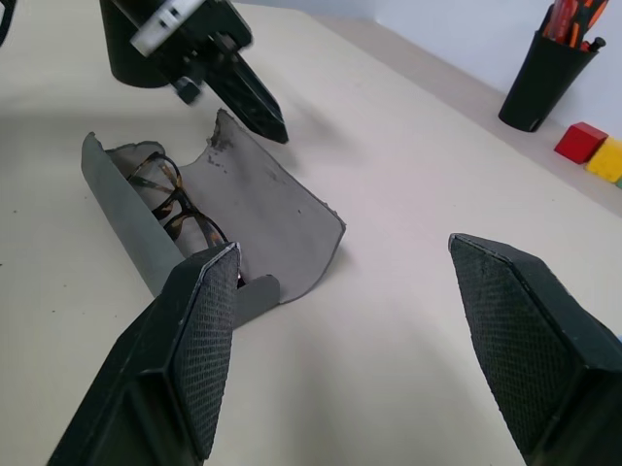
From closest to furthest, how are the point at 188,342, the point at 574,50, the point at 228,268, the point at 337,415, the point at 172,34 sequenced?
the point at 188,342
the point at 228,268
the point at 337,415
the point at 172,34
the point at 574,50

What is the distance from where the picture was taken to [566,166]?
0.484 meters

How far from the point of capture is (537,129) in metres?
0.551

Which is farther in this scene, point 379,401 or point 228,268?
point 379,401

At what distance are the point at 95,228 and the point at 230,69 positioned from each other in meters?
0.133

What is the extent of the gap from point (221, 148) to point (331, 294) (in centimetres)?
14.2

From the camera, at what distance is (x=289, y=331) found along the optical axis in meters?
0.202

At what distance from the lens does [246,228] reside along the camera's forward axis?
10.02 inches

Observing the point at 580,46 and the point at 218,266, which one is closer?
the point at 218,266

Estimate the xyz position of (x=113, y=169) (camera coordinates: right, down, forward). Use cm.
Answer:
(-11.1, -3.6, 21.9)

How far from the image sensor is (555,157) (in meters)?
0.499

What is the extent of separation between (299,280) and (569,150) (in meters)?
0.455

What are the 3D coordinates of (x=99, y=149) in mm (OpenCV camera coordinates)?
(-123, -49, 228)

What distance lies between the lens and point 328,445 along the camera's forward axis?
0.528 feet

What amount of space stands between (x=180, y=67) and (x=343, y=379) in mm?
214

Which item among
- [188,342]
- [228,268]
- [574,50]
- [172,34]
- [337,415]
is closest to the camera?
[188,342]

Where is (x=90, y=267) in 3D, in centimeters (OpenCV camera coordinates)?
(-11.8, 1.9, 20.9)

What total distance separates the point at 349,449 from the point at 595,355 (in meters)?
0.130

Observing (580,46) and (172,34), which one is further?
(580,46)

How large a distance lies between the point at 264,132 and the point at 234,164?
0.033 m

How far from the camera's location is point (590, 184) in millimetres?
460

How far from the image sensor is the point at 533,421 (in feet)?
0.216

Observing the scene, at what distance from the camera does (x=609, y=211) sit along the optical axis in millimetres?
419
